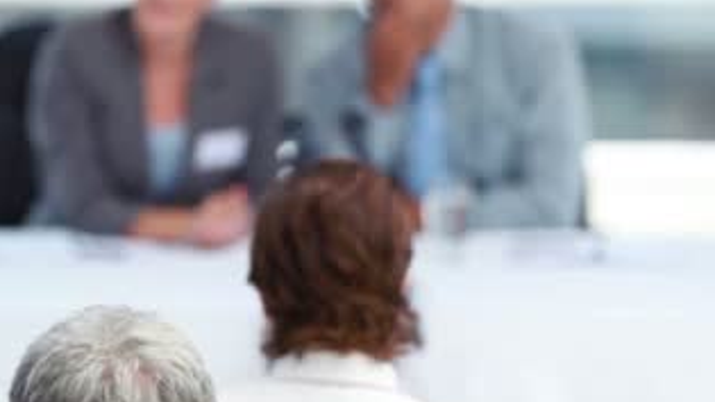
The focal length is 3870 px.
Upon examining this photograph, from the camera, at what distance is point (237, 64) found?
7.10 metres

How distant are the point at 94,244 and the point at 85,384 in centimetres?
387

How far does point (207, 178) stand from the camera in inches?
276

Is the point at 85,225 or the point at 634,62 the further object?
the point at 634,62

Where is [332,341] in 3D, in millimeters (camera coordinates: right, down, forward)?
(-26, 148, 4058)

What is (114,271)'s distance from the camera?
618cm

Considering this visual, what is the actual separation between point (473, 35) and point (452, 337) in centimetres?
152

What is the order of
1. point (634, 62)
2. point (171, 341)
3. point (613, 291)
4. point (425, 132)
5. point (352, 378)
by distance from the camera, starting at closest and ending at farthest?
point (171, 341)
point (352, 378)
point (613, 291)
point (425, 132)
point (634, 62)

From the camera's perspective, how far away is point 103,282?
6.03 meters

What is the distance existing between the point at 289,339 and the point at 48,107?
3.06 meters

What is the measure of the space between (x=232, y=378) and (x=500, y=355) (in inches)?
16.0

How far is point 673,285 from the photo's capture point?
6.08 meters

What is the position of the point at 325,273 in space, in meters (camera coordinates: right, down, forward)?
(-0.03, 0.08, 4.14)

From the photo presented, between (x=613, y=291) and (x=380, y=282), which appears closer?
(x=380, y=282)

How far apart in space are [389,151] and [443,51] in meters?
0.21

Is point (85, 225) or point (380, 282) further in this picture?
point (85, 225)

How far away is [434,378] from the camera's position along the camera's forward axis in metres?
5.85

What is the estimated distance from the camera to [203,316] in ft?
19.0

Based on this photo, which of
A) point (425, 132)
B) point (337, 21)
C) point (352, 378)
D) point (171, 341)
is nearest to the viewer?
point (171, 341)

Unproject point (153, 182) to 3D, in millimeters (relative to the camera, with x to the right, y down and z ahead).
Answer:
(-375, -33, 7098)

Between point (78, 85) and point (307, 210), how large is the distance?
2.95m

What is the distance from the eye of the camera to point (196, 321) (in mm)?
5781

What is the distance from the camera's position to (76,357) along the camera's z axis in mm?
2733
